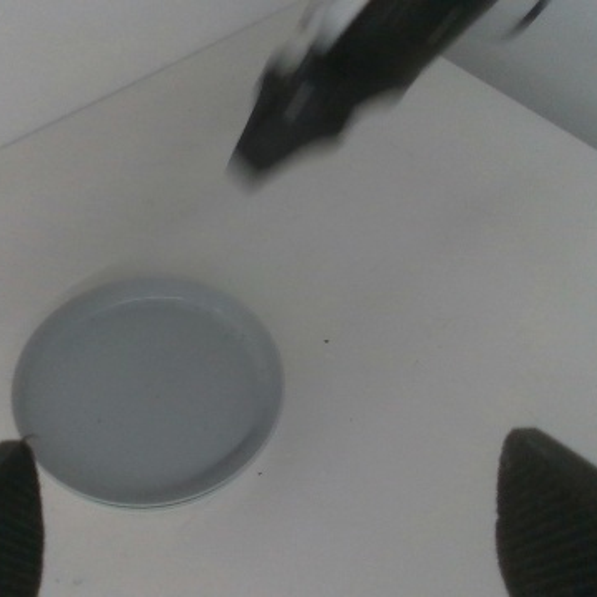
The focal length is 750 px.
| the grey bowl at pixel (146, 390) width estimate (metres) | 0.189 |
| depth to the grey bowl at pixel (146, 390) (metres) | 0.545 |
